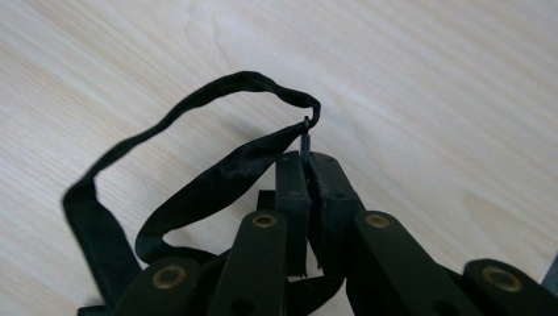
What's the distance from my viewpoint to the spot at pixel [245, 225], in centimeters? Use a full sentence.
From where the picture was taken, the spot at pixel [245, 225] is about 7.1 centimeters away.
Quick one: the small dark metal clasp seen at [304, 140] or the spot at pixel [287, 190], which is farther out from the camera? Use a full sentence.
Between the spot at pixel [287, 190] and the small dark metal clasp seen at [304, 140], the object deeper in the scene is the small dark metal clasp seen at [304, 140].
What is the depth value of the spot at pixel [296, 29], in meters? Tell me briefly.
The depth of the spot at pixel [296, 29] is 0.146 meters.
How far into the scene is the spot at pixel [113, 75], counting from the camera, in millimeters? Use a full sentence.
The spot at pixel [113, 75] lies at roughly 138 millimeters from the camera.
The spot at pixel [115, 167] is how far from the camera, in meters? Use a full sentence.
From the lens, the spot at pixel [115, 167] is about 0.136 meters away.
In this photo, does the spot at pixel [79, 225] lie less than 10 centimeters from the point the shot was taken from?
No
